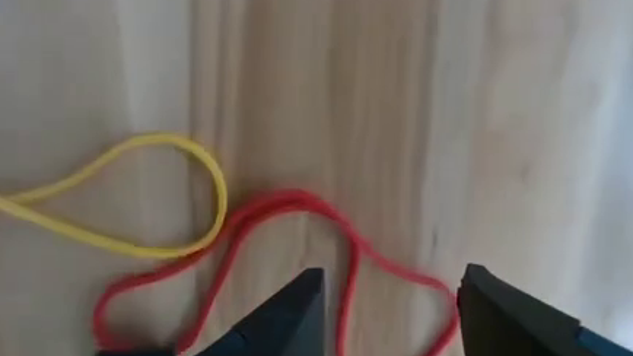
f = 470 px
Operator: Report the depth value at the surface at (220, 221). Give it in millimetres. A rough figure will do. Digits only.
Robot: 126
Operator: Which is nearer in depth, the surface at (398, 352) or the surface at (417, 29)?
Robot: surface at (417, 29)
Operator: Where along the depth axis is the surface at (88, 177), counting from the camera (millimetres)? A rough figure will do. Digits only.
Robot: 120
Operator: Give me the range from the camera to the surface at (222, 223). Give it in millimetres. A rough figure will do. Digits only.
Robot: 128
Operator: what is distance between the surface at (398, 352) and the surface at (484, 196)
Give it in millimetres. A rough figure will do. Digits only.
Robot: 58
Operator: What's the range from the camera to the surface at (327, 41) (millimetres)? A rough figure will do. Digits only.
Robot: 119
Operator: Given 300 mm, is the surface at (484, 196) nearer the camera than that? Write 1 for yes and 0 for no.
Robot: 1
